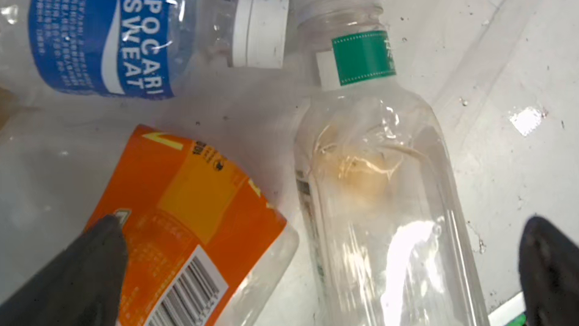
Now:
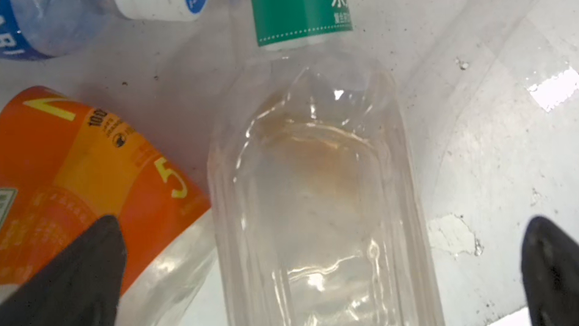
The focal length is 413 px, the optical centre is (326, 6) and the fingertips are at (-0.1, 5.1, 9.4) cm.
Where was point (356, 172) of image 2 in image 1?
[417, 177]
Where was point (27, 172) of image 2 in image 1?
[141, 196]
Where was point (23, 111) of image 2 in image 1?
[143, 142]
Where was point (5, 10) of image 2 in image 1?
[162, 58]
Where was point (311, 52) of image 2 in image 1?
[370, 91]
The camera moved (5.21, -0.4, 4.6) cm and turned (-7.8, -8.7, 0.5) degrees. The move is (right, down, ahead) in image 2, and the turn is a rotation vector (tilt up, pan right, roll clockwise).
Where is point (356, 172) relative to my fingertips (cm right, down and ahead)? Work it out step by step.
Same point in image 1: (417, 177)
Lens distortion: small
Corrected for the turn = (417, 177) rotated by (7.8, 8.7, -0.5) degrees = (481, 119)
Disparity in x = 481 − 356 = 125 px
Pixels from centre = 481 − 326 = 155 px
Depth = (focal length × move right − pixels from centre × move ahead) / disparity = (413 × 5.21 − 155 × 4.6) / 125 = (2151.73 − 713) / 125 = 1438.73 / 125 = 11.5 cm
Right of the camera ≈ 0.8 cm
Down from the camera ≈ 4.3 cm
From the fingertips = (right, down, depth) − fingertips = (0.8, 4.3, 11.5) − (-0.1, 5.1, 9.4) = (0.9, -0.8, 2.1) cm
If I closed now, would that point be between the fingertips? no
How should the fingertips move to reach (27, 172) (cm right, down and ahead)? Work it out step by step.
Same point in image 1: (141, 196)
Lens distortion: small
Corrected for the turn = (141, 196) rotated by (7.8, 8.7, -0.5) degrees = (220, 125)
Disparity in x = 220 − 27 = 193 px
Pixels from centre = 220 − 326 = -106 px
Depth = (focal length × move right − pixels from centre × move ahead) / disparity = (413 × 5.21 − (-106) × 4.6) / 193 = (2151.73 − (-487.6)) / 193 = 2639.33 / 193 = 13.7 cm
Right of the camera ≈ -10.0 cm
Down from the camera ≈ 5.1 cm
From the fingertips = (right, down, depth) − fingertips = (-10.0, 5.1, 13.7) − (-0.1, 5.1, 9.4) = (-9.9, 0.0, 4.3) cm
If I closed now, would that point be between the fingertips? no
